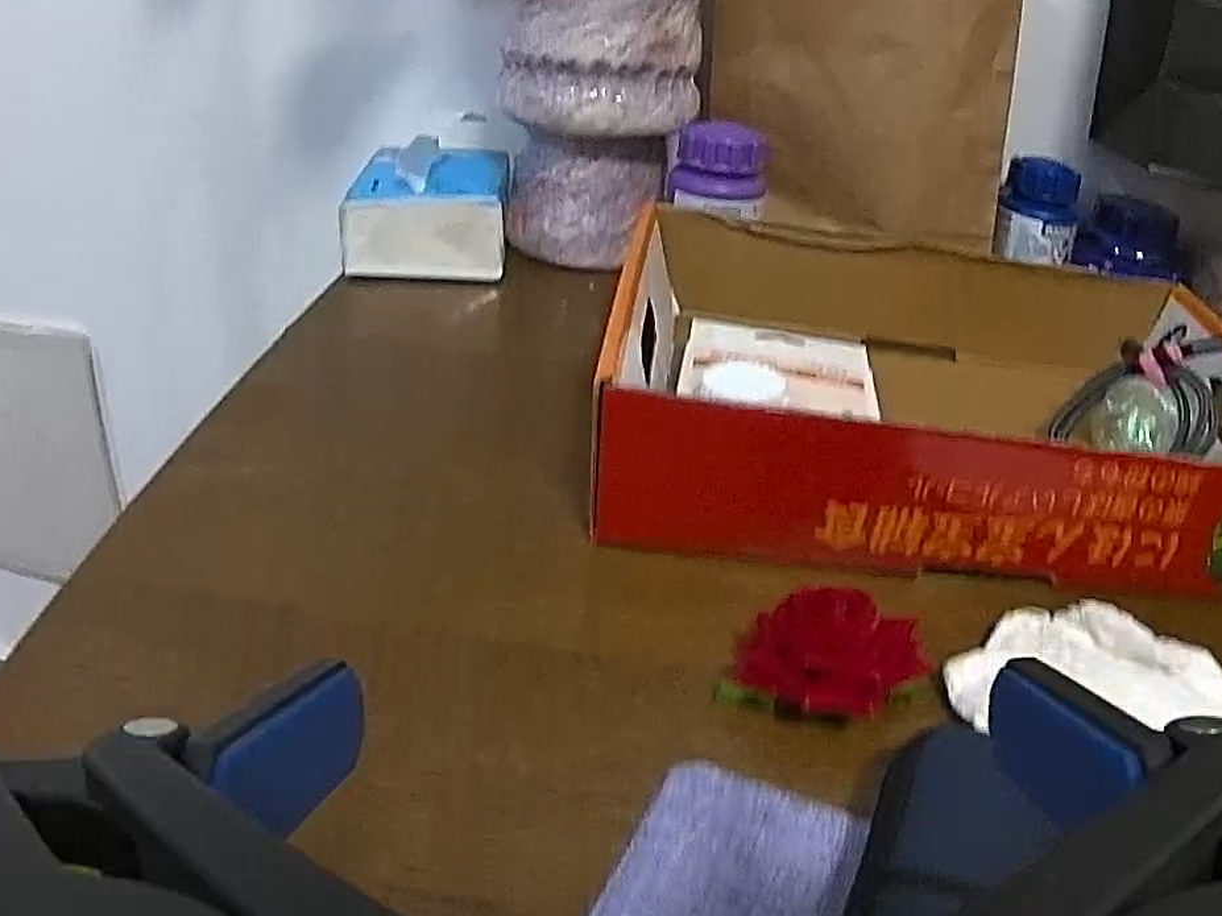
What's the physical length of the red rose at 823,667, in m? That's around 0.064 m.
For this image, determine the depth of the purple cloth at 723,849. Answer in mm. Estimated at 253 mm.
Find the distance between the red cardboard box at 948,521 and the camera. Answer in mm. Maybe 363 mm.
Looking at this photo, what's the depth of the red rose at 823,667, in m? About 0.291 m from the camera.
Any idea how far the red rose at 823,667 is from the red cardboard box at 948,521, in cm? I get 10.0 cm.
